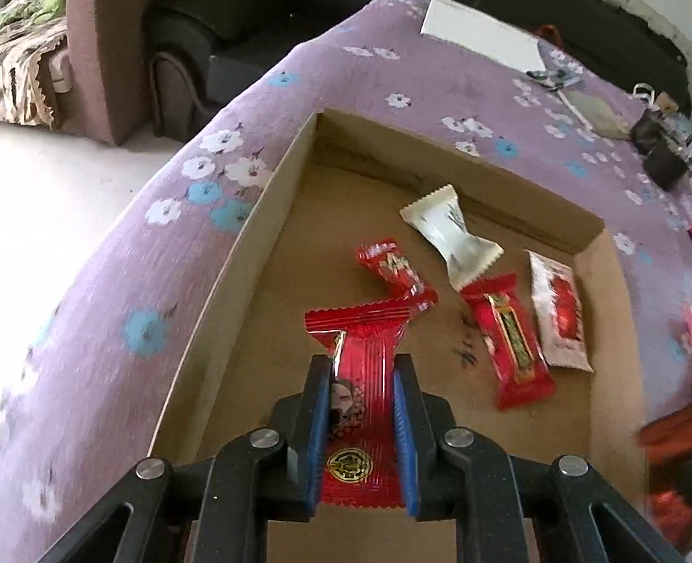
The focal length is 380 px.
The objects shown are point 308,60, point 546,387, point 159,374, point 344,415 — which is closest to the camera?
point 344,415

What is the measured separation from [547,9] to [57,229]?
6.028 ft

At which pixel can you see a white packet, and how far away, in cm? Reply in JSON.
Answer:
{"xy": [449, 233], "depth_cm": 19.1}

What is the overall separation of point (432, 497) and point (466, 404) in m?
0.105

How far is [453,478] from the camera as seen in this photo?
2.71 inches

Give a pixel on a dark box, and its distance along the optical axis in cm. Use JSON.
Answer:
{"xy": [662, 160], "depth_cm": 32.7}

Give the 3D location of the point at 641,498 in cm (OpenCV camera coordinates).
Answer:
(14.0, 10.6, 11.6)

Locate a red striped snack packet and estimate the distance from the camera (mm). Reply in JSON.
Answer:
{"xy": [360, 417], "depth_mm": 104}

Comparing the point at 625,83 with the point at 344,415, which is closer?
the point at 344,415

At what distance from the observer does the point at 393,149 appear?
8.05 inches

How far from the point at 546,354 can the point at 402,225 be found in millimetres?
106

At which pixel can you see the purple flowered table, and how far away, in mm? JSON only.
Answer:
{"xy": [91, 294], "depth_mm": 147}

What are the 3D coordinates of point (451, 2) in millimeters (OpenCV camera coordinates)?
(163, -439, 460)

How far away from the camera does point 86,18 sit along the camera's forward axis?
68.2cm

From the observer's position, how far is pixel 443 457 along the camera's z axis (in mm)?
75

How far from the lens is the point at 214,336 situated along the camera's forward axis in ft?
0.430

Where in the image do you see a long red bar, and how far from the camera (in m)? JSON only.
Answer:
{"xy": [512, 340], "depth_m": 0.166}

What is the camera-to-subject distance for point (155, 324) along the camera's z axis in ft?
0.480

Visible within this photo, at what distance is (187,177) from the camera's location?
0.190m

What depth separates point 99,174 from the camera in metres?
1.052

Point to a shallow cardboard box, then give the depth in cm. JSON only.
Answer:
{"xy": [255, 233], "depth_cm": 15.3}

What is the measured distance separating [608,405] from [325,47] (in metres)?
0.350

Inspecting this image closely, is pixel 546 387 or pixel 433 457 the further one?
pixel 546 387
